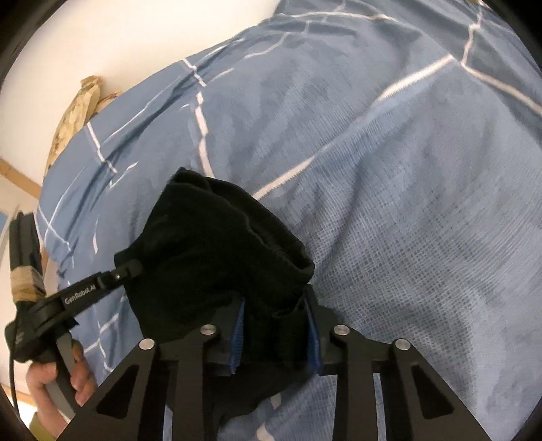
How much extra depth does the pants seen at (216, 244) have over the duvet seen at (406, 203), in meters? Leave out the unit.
0.026
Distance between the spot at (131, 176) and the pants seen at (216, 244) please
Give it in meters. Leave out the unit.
0.322
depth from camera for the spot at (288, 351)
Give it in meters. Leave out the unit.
0.098
